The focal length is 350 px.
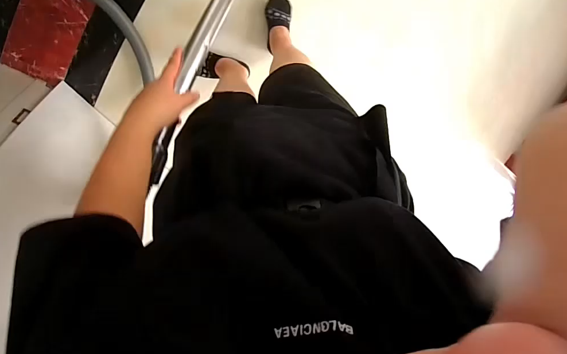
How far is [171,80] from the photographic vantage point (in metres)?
0.489

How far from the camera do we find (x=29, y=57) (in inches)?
37.65

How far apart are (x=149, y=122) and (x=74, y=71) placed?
2.937 ft

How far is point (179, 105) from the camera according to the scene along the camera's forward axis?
1.558 feet

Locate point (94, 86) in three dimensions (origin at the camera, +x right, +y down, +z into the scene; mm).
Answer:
(-666, -322, 1088)

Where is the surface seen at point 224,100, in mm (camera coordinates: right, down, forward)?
(-91, -120, 538)

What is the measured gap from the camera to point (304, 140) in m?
0.469

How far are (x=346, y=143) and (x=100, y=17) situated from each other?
3.175 feet

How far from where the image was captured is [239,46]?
109.1 cm

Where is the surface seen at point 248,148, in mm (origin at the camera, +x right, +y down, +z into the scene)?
(-44, -35, 433)

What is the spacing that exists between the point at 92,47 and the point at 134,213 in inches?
36.14

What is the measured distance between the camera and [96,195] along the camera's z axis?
0.370 metres

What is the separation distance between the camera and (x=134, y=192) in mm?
394

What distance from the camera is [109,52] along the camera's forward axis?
3.385 feet

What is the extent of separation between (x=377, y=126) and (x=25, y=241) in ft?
1.745

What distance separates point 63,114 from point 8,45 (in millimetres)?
378

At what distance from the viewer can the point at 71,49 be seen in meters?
0.985
